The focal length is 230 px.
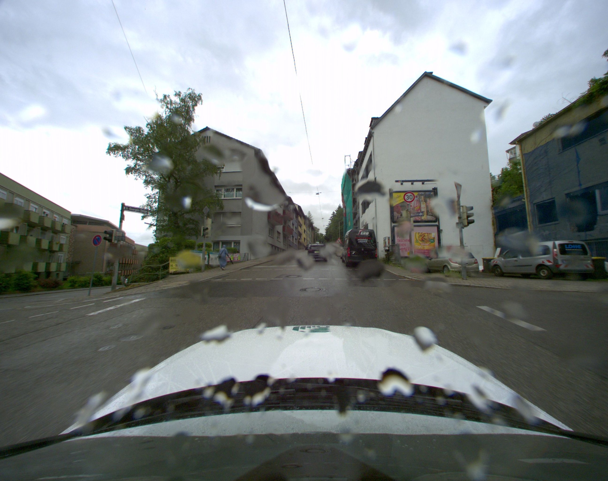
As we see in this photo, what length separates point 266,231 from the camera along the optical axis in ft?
90.3

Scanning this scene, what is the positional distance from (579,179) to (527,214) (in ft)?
11.9

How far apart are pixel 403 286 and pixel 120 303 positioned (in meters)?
8.71

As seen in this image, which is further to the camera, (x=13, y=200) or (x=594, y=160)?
(x=13, y=200)

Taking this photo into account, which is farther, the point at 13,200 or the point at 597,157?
the point at 13,200

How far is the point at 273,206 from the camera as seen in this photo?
31.5 m

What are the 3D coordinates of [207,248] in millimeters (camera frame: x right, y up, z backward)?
(-7083, -667, -15960)

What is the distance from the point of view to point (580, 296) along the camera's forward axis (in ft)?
18.9

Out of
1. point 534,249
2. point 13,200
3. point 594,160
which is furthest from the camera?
point 13,200

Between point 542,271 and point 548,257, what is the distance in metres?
0.72

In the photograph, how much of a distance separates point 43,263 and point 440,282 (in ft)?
138

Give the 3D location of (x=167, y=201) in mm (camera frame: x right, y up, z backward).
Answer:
(-12293, 3229, -19837)

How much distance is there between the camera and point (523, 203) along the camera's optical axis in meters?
16.5

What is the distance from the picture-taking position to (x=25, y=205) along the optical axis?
85.4 ft

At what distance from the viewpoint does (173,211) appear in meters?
20.1

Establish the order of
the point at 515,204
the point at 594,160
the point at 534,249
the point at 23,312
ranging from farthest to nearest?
the point at 515,204, the point at 594,160, the point at 534,249, the point at 23,312

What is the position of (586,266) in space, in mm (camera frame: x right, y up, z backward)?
(12398, -1183, -10135)

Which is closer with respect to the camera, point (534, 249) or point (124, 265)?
point (534, 249)

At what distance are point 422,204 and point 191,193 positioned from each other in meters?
21.8

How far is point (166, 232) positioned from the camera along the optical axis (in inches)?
746

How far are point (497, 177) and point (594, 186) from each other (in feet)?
101

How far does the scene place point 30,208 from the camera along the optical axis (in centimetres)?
2687

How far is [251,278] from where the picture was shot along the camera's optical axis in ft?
34.3
